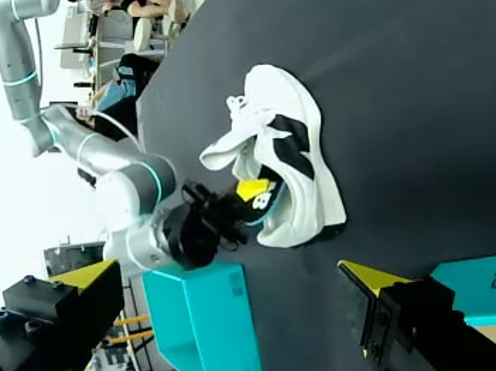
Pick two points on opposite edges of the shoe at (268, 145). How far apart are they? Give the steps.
True span ≈ 23.6 cm
Endpoints: (233, 97), (326, 226)
Span in pixels = √((326 - 233)² + (226 - 97)²) = 159 px
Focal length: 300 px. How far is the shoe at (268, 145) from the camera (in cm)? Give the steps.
Distance from the camera = focal length × true span / span in pixels = 300 × 23.6 / 159 = 44.5 cm
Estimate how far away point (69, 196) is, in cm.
286.8
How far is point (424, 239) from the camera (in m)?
0.287
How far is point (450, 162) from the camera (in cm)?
26.2
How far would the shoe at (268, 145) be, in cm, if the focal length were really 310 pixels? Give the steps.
Distance from the camera = focal length × true span / span in pixels = 310 × 23.6 / 159 = 46.0 cm
